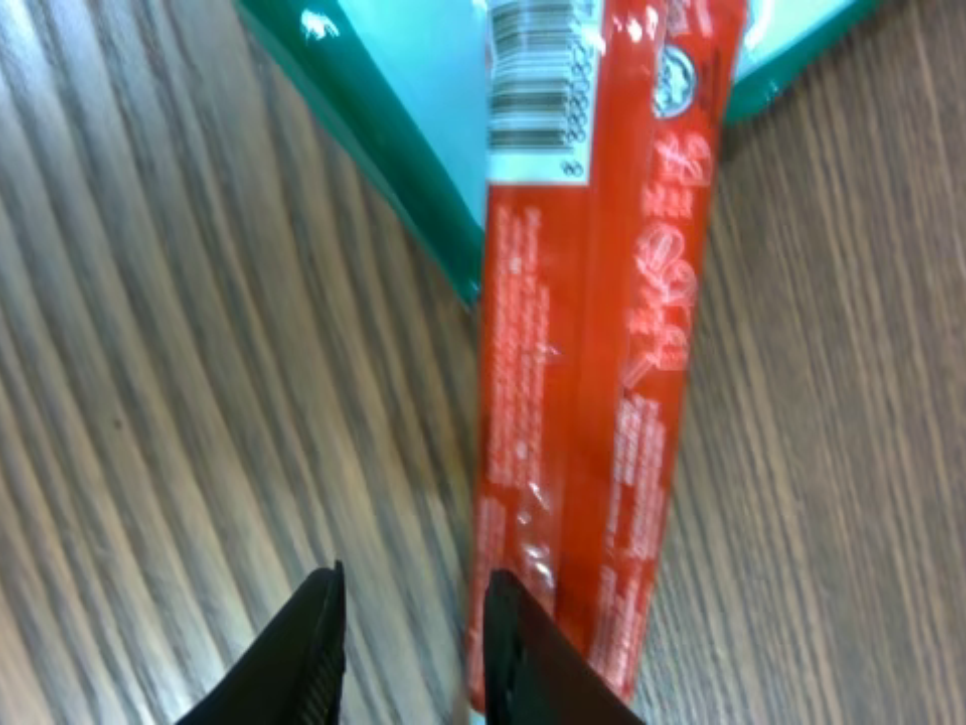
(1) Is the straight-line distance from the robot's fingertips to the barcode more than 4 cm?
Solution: Yes.
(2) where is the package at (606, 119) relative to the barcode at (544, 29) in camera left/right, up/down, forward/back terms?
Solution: Right: 0.7 cm / down: 1.1 cm / back: 0.0 cm.
